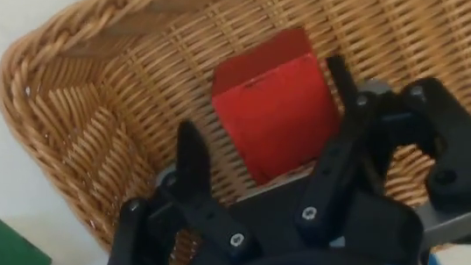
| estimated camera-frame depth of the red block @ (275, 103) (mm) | 238 |
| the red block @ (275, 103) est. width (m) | 0.05 |
